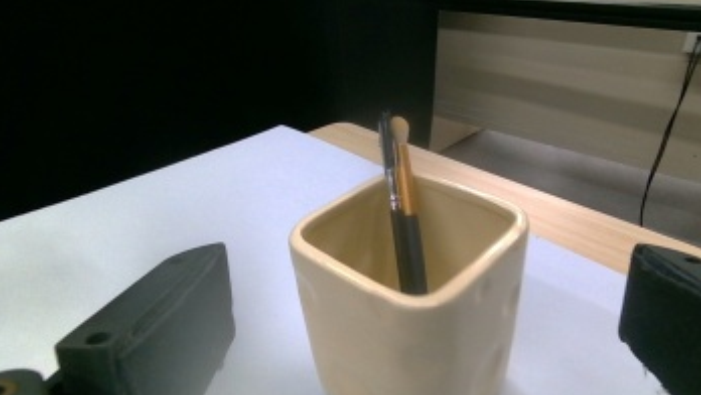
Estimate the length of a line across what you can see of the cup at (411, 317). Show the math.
Actual span ≈ 9.7 cm
Opposite edges: (301, 300), (511, 333)
Span in pixels = √((511 − 301)² + (333 − 300)²) = 213 px
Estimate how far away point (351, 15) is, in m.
1.009
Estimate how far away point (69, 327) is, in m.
0.299
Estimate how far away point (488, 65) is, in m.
1.488
